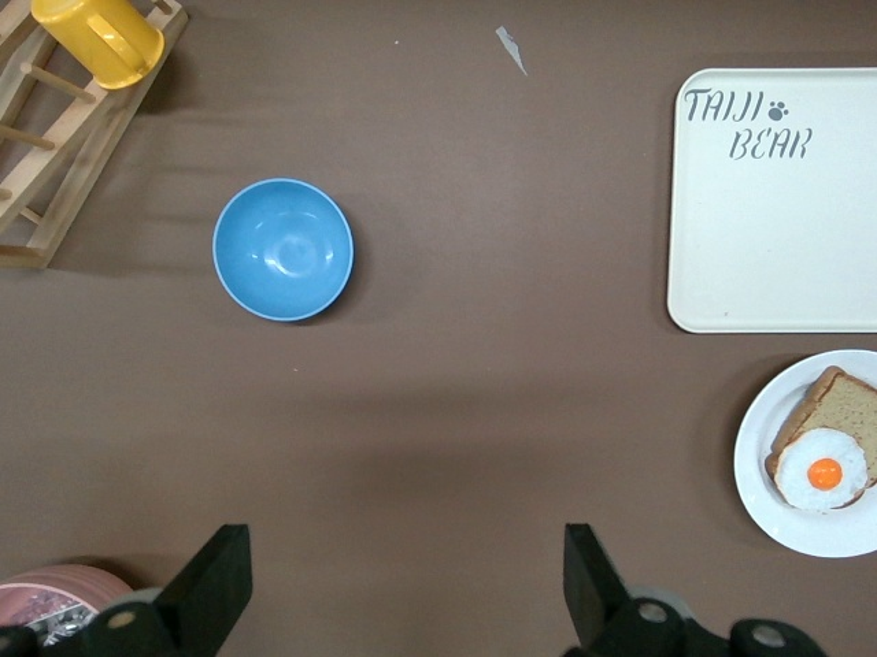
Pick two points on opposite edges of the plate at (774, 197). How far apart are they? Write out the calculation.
True size: about 26.7 cm
Edges: (772, 70), (772, 331)
Apparent size = 331 - 70 = 261 px
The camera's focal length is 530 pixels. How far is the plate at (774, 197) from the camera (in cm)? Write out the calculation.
Distance = focal length * true size / apparent size = 530 * 26.7 / 261 = 54.2 cm
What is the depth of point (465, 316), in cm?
56.2
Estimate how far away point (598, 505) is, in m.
0.582
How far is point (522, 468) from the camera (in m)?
0.578
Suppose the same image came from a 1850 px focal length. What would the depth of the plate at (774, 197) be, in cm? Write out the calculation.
Distance = focal length * true size / apparent size = 1850 * 26.7 / 261 = 189.3 cm
